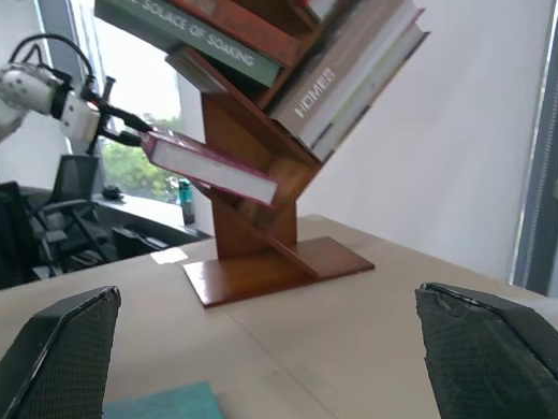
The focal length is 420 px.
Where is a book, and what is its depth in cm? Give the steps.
Position in the image: (172, 150)
Edges: (142, 140), (276, 189)
Apparent span = sqrt((276 - 142)^2 + (189 - 140)^2) = 143 px
Real span ≈ 19.2 cm
Depth = focal length * real span / apparent span = 420 * 19.2 / 143 = 56.4 cm
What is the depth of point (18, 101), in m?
0.514
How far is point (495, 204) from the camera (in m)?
0.792
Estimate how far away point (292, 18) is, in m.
0.531
